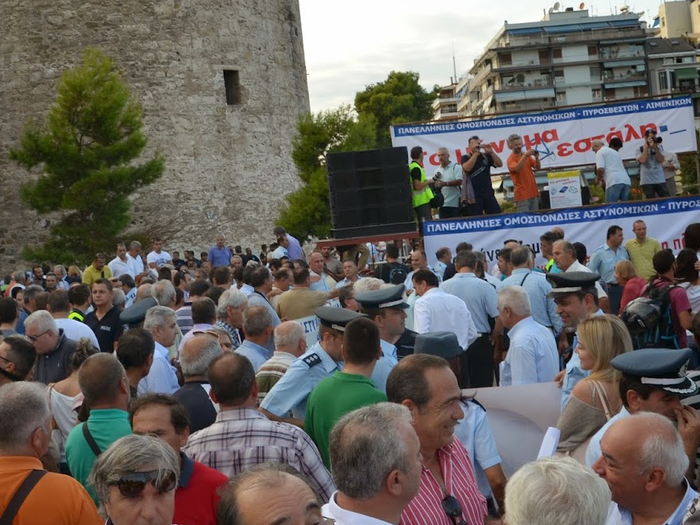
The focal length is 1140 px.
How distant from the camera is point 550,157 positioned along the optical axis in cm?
1592

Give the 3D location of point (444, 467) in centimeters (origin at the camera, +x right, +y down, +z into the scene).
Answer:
(33, 71, 392)

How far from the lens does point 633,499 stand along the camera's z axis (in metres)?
3.25

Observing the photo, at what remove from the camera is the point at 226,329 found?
26.0ft

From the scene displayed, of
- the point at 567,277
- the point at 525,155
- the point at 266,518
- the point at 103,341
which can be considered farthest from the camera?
the point at 525,155

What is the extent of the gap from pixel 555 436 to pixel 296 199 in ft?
89.6

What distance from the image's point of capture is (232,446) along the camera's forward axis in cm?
431

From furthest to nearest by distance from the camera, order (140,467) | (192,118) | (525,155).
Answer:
(192,118)
(525,155)
(140,467)

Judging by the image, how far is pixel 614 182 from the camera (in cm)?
1423

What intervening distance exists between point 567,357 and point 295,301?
2.05 meters

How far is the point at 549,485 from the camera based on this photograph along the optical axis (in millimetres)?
2607

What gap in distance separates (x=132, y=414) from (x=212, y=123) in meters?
25.3

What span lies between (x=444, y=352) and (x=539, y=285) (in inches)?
136

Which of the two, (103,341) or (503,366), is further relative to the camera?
(103,341)

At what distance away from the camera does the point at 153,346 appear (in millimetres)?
5590

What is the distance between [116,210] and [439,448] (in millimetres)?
21304

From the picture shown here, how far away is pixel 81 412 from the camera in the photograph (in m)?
4.68

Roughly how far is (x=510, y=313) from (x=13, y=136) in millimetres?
23053

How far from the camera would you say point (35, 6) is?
27.3m

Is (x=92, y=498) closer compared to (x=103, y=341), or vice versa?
(x=92, y=498)

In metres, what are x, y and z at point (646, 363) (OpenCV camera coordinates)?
(1.03, 0.35, 3.96)

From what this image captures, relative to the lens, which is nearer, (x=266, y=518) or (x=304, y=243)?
(x=266, y=518)

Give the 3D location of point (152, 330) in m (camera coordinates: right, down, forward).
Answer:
(-1.22, 0.42, 6.99)
